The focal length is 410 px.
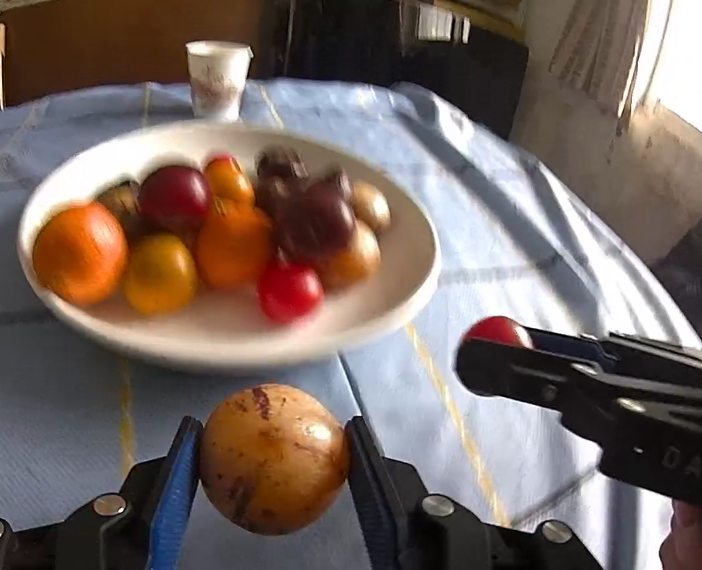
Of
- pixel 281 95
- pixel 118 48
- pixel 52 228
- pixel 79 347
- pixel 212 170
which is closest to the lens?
pixel 52 228

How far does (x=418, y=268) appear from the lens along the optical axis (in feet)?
0.775

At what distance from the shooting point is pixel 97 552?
5.1cm

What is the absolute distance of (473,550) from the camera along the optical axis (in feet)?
0.210

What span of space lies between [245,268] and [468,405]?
0.137 meters

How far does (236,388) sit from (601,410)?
150 millimetres

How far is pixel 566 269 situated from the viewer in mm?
332

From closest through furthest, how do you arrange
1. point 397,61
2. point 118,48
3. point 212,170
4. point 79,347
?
point 79,347
point 212,170
point 118,48
point 397,61

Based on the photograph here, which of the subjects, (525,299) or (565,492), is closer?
(565,492)

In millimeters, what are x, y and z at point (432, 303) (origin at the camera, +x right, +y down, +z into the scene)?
(54, 11, 265)

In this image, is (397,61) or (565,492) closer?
(565,492)

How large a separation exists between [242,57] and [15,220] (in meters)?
0.293

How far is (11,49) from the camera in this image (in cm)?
73.5

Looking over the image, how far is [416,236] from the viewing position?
26.4 centimetres

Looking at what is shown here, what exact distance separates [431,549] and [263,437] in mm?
50

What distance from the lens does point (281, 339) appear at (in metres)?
0.195

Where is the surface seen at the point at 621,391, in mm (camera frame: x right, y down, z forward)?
(81, 27, 98)

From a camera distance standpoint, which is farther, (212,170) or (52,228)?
(212,170)

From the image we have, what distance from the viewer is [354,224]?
199mm

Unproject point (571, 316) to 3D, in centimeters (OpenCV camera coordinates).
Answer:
(18.2, 2.0, 30.2)

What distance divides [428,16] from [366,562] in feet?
4.776

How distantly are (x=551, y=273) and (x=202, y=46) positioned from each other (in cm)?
43.7

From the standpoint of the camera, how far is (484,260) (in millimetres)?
325
